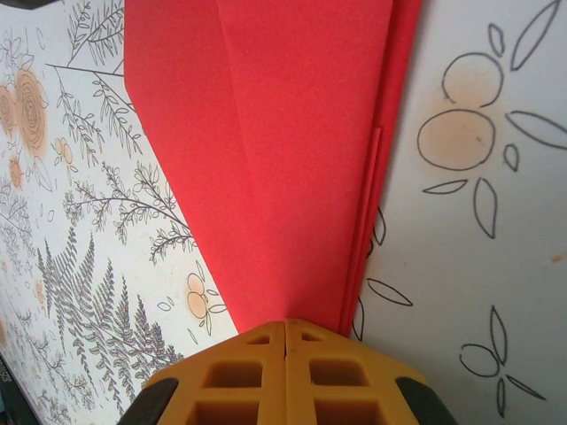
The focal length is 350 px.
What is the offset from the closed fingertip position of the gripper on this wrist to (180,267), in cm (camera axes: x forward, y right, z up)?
(2.9, -3.7, 1.4)

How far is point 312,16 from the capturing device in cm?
7.0

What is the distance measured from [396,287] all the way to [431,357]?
1.6 cm

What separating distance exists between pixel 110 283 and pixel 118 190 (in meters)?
0.048

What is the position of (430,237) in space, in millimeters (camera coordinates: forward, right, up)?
(68, 28, -5)

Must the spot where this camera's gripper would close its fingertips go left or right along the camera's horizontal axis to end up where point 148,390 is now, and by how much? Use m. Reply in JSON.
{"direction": "left", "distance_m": 0.025}

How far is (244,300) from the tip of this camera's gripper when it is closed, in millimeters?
17

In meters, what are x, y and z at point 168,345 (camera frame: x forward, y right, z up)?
(0.138, -0.046, -0.053)

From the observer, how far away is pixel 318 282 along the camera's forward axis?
84 mm

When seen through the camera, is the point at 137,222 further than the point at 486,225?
Yes

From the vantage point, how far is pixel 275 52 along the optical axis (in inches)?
3.05

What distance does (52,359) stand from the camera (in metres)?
0.244

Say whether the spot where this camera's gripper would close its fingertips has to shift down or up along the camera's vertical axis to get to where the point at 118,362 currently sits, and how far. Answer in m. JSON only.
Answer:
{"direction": "down", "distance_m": 0.041}

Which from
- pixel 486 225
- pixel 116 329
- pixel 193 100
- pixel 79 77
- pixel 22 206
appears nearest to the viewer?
pixel 486 225

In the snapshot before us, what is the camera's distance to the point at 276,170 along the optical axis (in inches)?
3.29

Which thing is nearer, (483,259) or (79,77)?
(483,259)

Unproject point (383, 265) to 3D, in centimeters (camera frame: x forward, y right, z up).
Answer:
(7.5, 2.1, -1.1)

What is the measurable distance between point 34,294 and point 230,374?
23.6cm

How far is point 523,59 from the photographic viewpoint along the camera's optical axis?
54 millimetres

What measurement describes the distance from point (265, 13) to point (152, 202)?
78 millimetres

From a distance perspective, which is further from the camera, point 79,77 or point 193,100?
point 79,77

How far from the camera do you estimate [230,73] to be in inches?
3.46

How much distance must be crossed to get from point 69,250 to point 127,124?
0.097 meters

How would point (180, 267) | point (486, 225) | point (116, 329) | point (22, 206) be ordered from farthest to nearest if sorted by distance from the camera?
point (22, 206) > point (116, 329) > point (180, 267) > point (486, 225)

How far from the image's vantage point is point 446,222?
6.5 cm

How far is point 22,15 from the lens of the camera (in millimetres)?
171

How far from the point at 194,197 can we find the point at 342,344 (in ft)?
0.200
